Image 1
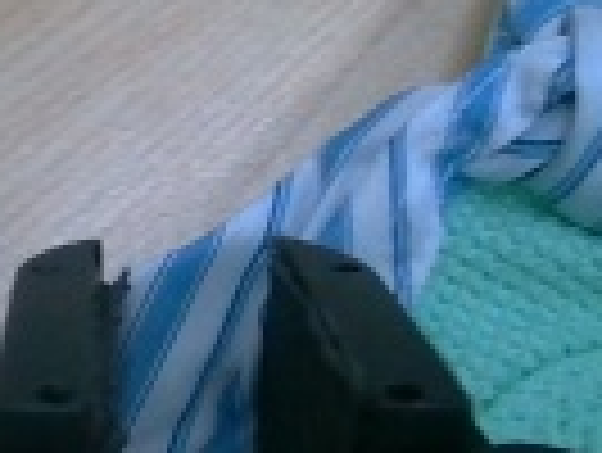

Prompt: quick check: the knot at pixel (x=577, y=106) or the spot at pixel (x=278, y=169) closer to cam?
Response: knot at pixel (x=577, y=106)

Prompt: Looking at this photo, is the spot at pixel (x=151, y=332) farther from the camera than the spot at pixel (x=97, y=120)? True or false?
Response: False.

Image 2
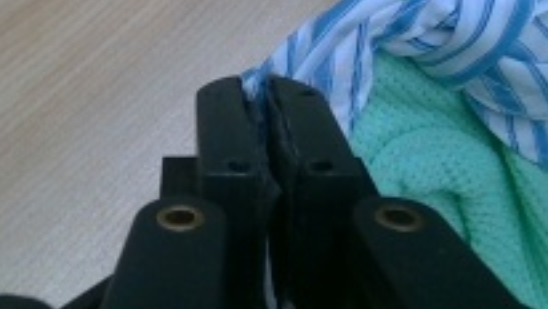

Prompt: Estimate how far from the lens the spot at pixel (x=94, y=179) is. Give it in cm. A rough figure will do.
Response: 16

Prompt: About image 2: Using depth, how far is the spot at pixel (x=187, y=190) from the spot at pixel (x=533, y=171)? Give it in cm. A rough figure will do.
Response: 12

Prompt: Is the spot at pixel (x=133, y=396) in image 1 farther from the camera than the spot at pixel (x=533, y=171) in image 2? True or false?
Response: False.

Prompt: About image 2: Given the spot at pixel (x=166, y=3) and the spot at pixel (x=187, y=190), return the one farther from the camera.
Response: spot at pixel (x=166, y=3)

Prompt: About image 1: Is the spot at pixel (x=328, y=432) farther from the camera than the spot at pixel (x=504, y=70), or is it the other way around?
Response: spot at pixel (x=504, y=70)

